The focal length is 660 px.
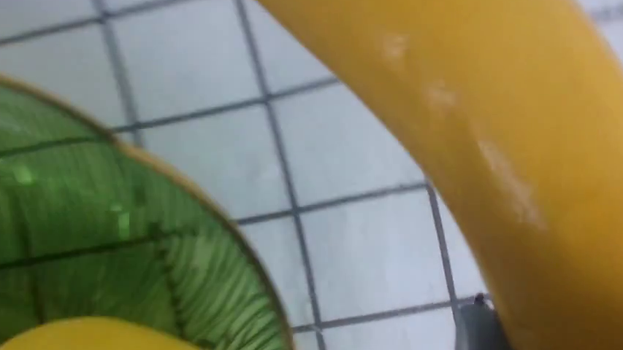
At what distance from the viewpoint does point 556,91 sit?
72 mm

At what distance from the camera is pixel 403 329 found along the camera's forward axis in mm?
231

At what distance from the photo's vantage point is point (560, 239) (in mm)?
75

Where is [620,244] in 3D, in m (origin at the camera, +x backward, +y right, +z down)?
(-0.073, 0.035, 0.008)

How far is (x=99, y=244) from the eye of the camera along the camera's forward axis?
242 mm

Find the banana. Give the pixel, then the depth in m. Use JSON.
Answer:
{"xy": [528, 168], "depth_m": 0.074}

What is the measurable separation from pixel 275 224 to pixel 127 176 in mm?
54

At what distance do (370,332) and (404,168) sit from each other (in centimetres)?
5.9

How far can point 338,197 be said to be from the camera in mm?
237

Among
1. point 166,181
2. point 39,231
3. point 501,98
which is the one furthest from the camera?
point 39,231

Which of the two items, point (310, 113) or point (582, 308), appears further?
point (310, 113)

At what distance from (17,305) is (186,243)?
0.067 m

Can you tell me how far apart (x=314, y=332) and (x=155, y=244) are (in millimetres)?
65

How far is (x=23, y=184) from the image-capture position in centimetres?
24.2

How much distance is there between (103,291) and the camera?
242 millimetres

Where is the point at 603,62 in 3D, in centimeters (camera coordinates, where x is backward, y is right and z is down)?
(-7.5, 3.3, -1.3)

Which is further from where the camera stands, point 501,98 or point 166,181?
point 166,181

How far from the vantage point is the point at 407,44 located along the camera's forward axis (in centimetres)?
7.5
